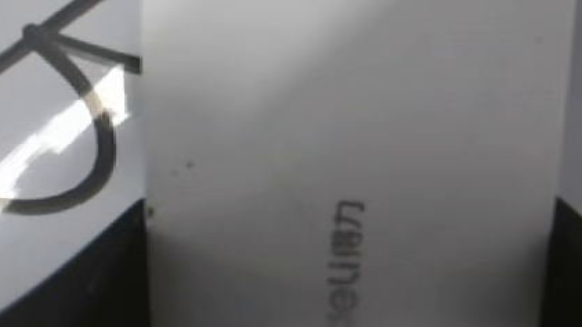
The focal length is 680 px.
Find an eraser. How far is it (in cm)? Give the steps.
Position in the image: (360, 93)
Endpoints: (144, 126), (563, 126)
Apparent size = 563 − 144 = 419 px
True size ≈ 6.1 cm
Distance from the camera = focal length × true size / apparent size = 680 × 6.1 / 419 = 9.9 cm
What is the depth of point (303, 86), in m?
0.098
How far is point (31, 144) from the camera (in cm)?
13.4
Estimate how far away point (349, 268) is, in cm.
10.4
